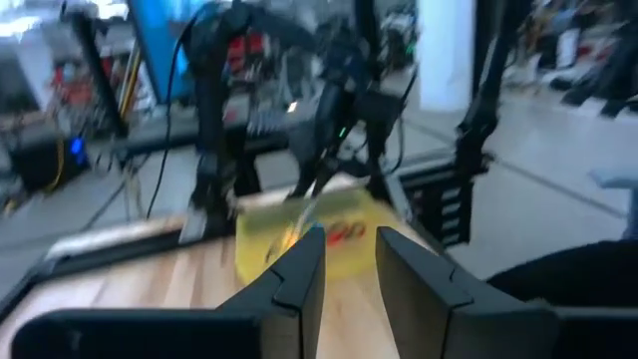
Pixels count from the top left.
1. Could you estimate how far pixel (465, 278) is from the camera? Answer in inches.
Around 2.7 inches.
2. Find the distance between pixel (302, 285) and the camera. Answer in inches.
Roughly 2.6 inches from the viewpoint.
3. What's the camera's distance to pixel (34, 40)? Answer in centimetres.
Estimated at 405.4 centimetres.
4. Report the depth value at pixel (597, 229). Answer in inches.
That's 74.7 inches.
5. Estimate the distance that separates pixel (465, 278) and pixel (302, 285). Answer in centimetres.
3.5 centimetres or so.
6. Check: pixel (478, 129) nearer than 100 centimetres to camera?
Yes.
